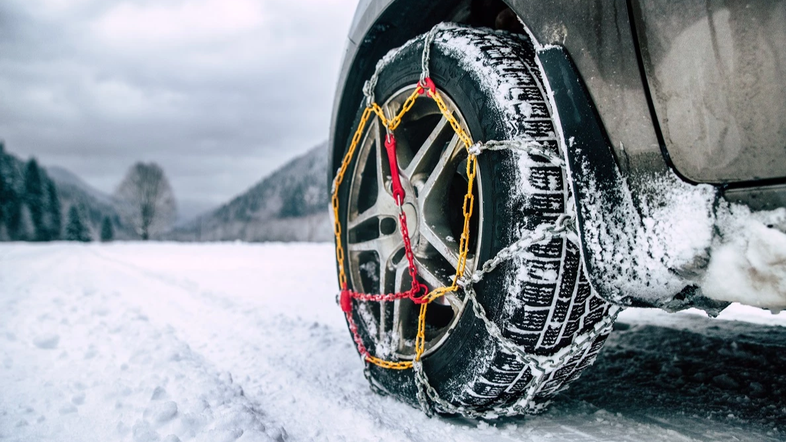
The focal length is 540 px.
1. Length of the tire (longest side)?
About 24.9 inches.
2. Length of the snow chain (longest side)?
About 25.9 inches.
